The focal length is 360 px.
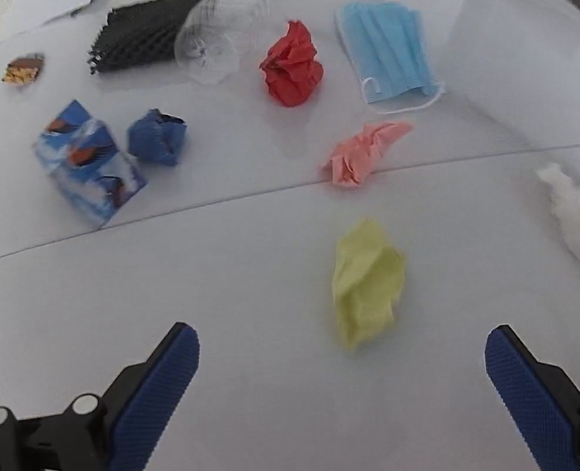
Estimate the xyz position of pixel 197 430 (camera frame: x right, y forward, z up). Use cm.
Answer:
(-5.1, 16.4, -10.0)

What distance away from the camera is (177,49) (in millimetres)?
248

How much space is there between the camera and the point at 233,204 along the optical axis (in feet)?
0.738

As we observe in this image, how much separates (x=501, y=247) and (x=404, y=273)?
0.246 feet

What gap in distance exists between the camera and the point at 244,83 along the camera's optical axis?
279mm

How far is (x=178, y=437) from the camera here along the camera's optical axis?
0.162m

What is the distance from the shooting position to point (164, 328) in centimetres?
18.9

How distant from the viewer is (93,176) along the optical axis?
0.707 feet

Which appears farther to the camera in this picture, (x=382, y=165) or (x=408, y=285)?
(x=382, y=165)

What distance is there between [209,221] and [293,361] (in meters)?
0.098

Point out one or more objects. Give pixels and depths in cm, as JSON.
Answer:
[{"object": "round worktop", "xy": [231, 438], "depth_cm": 16.2}]

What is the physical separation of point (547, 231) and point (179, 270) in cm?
25.5

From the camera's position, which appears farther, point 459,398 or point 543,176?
point 543,176

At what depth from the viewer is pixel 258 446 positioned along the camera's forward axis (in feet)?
0.526

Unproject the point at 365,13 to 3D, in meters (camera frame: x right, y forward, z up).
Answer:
(0.065, 0.291, 0.212)

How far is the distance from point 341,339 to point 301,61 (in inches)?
6.92

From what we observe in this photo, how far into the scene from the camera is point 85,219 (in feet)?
0.724
